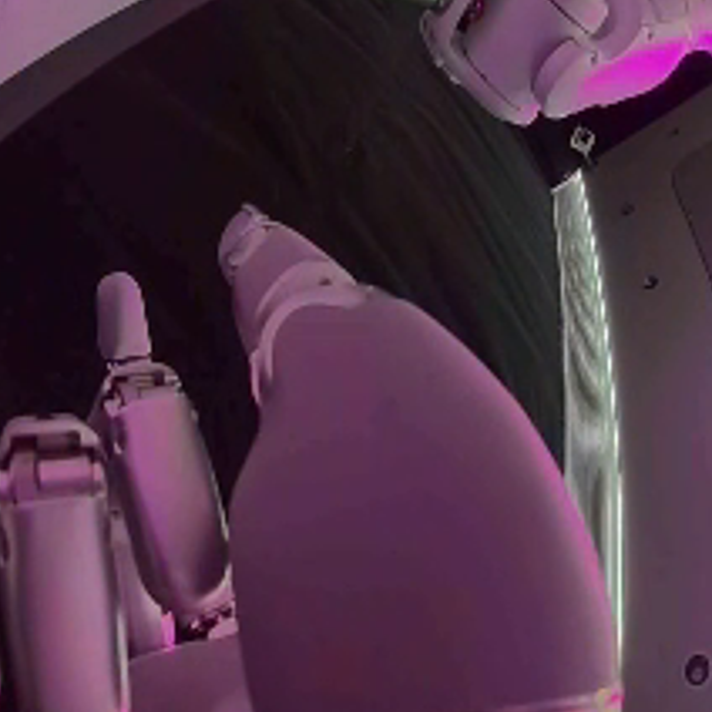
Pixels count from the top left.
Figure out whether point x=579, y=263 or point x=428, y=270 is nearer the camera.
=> point x=428, y=270
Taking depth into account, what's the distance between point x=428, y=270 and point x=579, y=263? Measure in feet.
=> 4.6 ft
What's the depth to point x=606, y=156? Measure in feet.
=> 8.4 ft
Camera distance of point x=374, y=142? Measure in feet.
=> 4.0 ft
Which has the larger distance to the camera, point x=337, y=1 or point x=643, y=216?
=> point x=643, y=216
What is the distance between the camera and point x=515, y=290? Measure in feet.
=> 5.7 ft
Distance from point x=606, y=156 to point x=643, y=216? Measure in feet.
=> 2.3 ft
